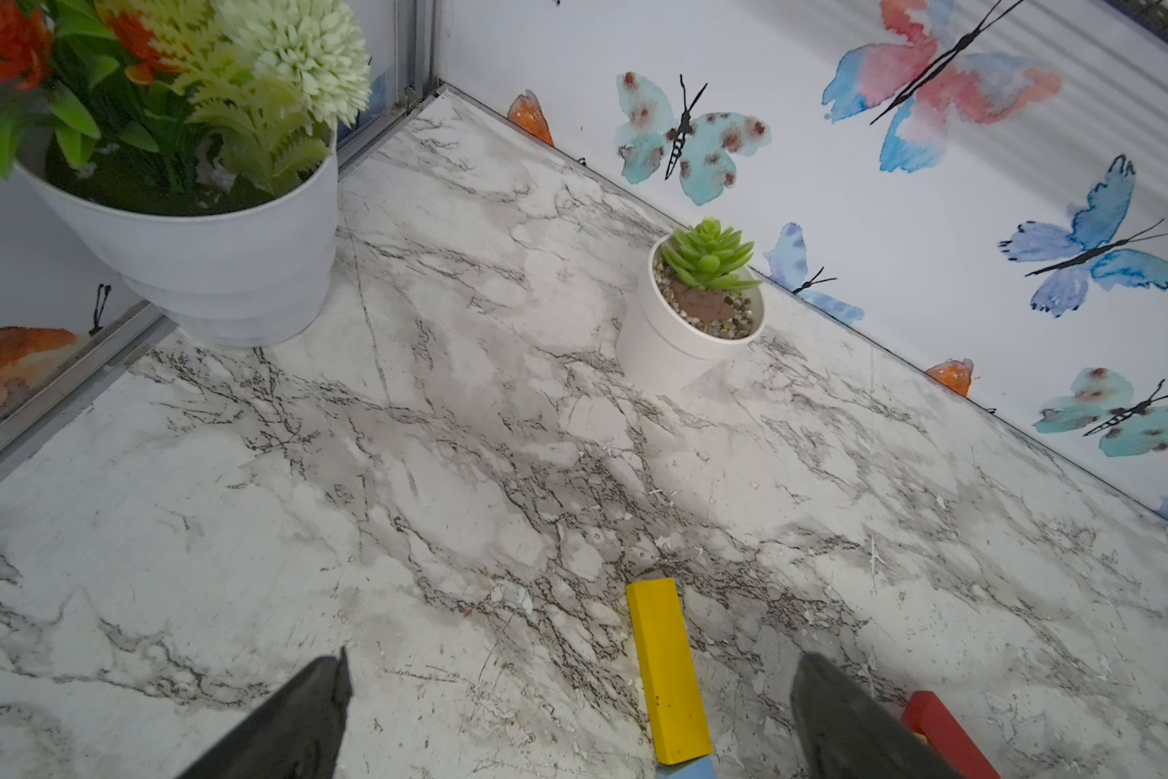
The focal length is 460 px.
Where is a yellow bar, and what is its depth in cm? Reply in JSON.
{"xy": [678, 721], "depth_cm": 26.0}
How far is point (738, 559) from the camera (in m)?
0.331
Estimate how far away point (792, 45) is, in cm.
37.3
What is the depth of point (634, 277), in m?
0.423
